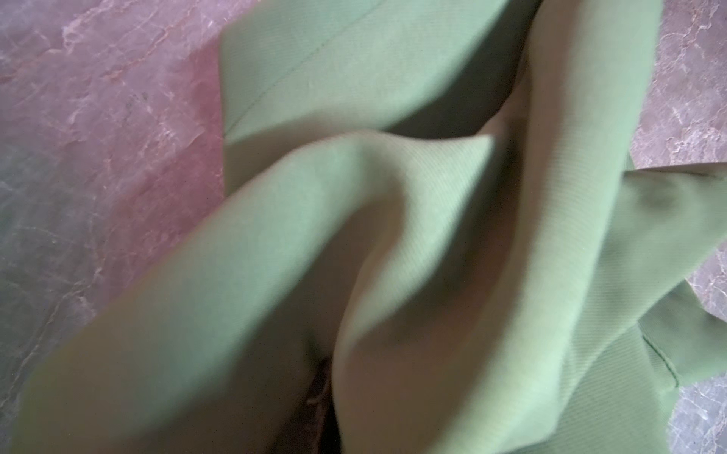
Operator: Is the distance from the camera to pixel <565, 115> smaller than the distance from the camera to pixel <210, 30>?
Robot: Yes
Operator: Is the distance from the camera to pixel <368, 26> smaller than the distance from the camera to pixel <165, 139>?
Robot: Yes
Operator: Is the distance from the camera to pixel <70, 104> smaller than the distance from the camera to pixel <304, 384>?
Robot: No
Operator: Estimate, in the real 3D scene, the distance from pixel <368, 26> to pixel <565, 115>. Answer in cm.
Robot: 5.3 cm
